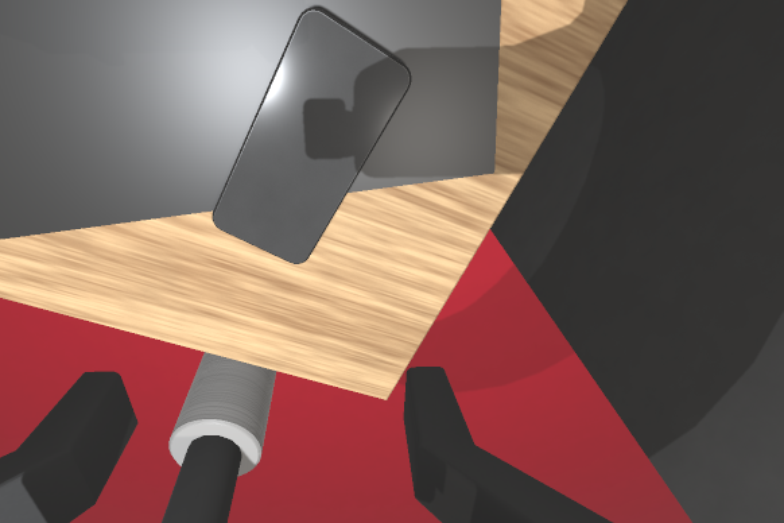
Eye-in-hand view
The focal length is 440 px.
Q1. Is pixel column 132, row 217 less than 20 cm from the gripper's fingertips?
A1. no

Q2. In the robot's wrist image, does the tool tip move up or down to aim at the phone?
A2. up

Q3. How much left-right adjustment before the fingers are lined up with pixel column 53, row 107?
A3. left 16.9 cm

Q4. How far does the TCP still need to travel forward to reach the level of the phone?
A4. about 21.5 cm

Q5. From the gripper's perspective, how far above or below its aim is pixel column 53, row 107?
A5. up 3.2 cm

